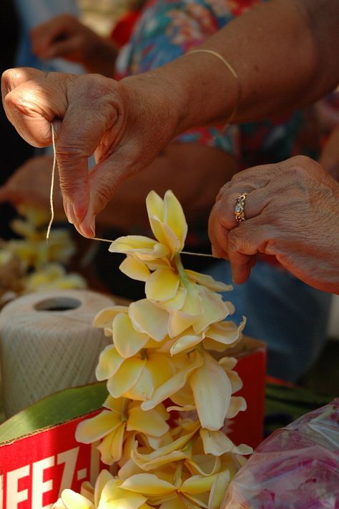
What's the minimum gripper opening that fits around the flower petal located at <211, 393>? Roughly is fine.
0.03 m
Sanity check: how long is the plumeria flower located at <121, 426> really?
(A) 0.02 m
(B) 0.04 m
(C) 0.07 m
C
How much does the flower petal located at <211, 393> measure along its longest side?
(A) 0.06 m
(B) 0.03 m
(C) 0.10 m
A
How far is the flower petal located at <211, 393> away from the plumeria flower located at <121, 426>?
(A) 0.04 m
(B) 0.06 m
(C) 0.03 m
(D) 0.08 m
D
